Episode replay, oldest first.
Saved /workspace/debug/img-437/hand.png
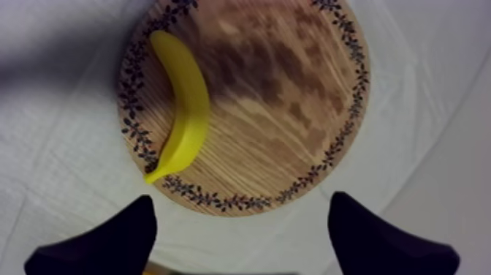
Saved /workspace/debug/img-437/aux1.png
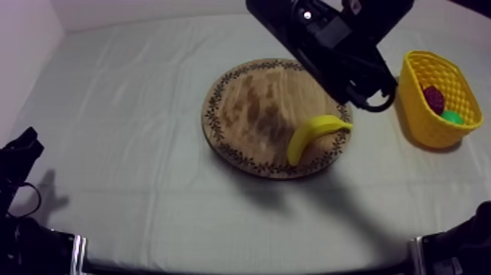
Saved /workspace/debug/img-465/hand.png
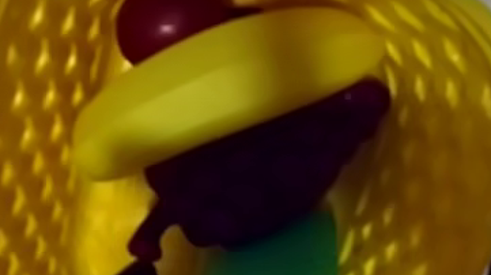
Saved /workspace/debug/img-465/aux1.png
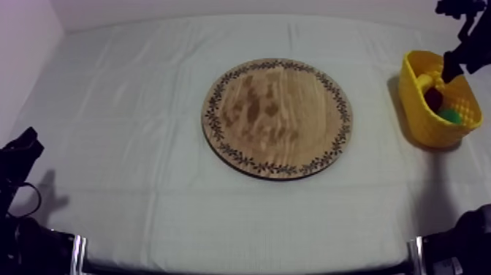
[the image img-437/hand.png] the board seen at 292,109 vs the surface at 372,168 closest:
The board seen at 292,109.
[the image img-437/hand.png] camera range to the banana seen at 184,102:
0.249 m.
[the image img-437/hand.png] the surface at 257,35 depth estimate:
0.277 m.
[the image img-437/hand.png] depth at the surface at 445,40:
0.382 m.
